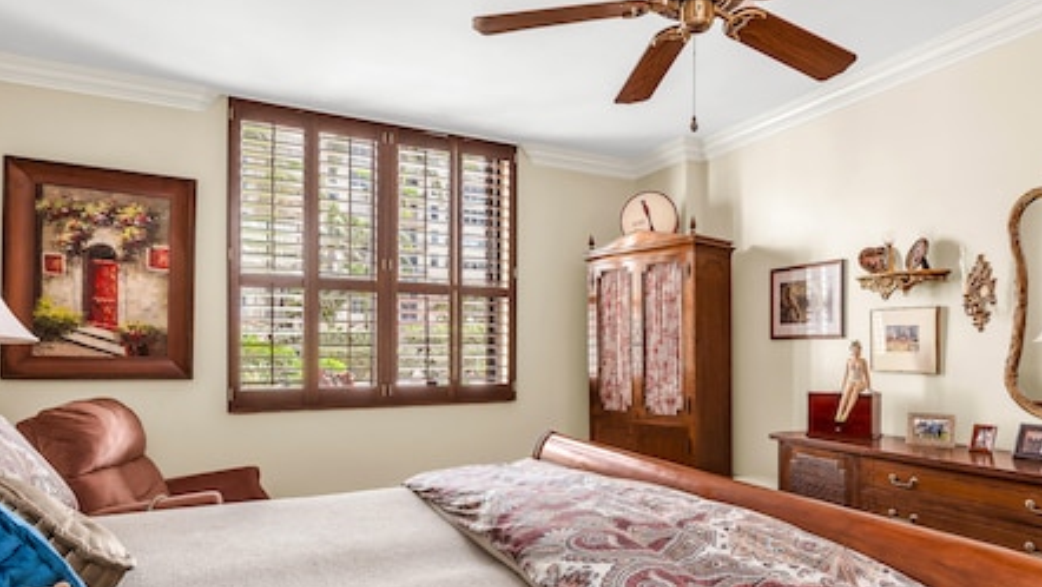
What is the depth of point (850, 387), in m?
3.303
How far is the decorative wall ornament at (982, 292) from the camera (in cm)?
302.0
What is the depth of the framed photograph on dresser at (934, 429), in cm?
301.8
